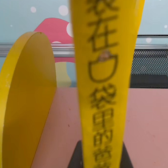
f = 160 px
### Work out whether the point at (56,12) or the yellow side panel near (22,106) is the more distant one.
the point at (56,12)

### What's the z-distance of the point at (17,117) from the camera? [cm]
16.9 centimetres

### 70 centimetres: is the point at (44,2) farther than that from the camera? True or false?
false

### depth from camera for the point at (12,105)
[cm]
15.6 centimetres

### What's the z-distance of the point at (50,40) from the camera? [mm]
497 millimetres

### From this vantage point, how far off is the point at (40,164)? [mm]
218 millimetres

